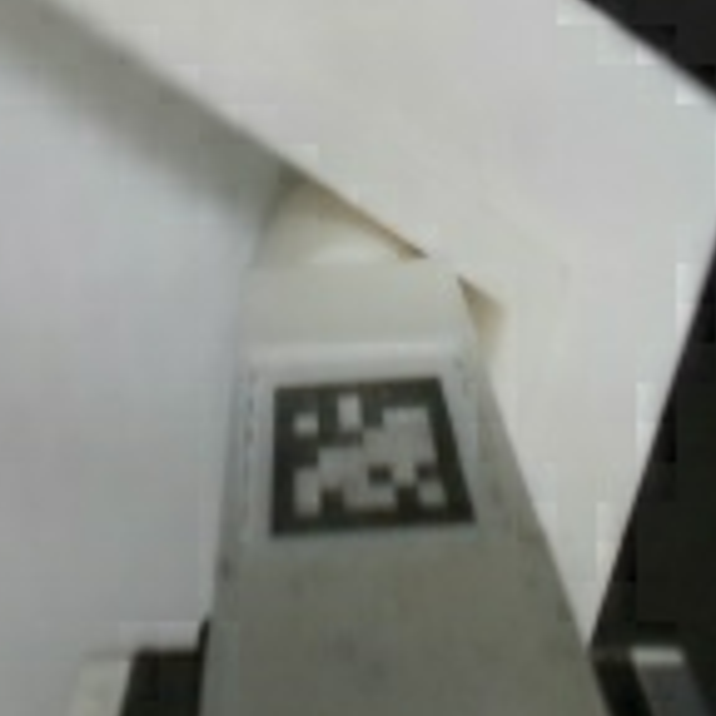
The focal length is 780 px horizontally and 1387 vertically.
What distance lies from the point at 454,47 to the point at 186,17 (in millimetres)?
38

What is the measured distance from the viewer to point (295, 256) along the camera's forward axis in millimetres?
123

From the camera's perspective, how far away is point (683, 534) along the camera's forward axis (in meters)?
0.165

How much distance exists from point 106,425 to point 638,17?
4.18 inches

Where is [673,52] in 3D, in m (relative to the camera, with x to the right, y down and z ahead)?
(0.057, -0.031, 0.143)

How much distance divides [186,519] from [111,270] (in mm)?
31

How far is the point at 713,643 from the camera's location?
171mm

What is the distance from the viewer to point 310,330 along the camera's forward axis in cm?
9.7

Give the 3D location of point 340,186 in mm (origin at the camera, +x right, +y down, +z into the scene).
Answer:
(-3, -14, 114)

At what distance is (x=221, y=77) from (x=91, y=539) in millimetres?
69

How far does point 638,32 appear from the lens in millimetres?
141

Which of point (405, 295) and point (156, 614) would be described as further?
point (156, 614)

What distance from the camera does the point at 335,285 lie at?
106 millimetres

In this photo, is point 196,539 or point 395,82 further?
point 196,539

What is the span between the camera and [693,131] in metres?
0.117

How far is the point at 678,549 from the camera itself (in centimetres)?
16.6

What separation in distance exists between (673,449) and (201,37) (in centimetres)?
10.6

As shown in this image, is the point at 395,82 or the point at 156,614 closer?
the point at 395,82

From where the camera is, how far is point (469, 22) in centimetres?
11.0

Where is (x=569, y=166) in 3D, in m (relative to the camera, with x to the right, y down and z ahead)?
(0.031, -0.016, 0.116)

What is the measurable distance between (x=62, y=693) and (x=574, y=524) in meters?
0.102
